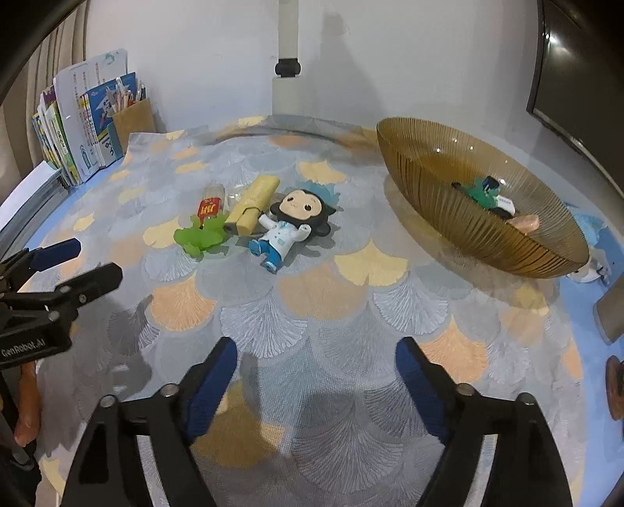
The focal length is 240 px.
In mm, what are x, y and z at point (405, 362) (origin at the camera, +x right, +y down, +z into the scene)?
(41, 39, 98)

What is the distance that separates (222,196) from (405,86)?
0.327 metres

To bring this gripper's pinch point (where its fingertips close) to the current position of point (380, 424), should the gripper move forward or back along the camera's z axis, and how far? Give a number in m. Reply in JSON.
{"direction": "back", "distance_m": 0.023}

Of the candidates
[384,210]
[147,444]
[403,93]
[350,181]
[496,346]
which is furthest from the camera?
[403,93]

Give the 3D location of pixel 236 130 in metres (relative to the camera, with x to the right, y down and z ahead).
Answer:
(-0.120, -0.222, 0.309)

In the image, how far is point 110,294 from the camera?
0.151m

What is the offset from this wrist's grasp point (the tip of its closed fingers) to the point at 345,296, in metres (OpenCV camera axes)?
(0.020, -0.022, 0.031)

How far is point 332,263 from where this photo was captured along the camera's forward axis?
0.179 m

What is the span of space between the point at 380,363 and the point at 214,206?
0.195 m

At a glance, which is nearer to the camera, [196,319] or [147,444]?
[147,444]

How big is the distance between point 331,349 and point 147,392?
119mm

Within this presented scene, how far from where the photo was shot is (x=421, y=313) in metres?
0.152

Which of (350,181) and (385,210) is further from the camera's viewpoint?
(350,181)

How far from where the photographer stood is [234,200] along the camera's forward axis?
0.226 meters

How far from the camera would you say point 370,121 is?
0.338 meters

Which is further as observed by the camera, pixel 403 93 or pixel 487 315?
pixel 403 93

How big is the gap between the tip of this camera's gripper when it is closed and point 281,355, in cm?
2.2

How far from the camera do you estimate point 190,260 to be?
17.7 centimetres

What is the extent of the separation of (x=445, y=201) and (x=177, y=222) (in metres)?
0.235

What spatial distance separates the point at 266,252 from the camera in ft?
0.545

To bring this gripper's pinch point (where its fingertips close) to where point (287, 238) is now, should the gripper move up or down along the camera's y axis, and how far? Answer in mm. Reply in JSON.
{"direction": "up", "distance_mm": 62}

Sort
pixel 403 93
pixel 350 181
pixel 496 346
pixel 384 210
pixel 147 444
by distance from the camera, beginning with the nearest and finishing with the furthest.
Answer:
pixel 147 444 → pixel 496 346 → pixel 384 210 → pixel 350 181 → pixel 403 93

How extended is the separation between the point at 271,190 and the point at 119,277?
144 millimetres

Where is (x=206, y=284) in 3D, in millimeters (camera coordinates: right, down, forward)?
(-78, 7, 163)

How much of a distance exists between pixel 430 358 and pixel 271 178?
199 millimetres

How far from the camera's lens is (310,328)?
144 millimetres

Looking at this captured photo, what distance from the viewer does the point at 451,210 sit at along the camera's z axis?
13.5 cm
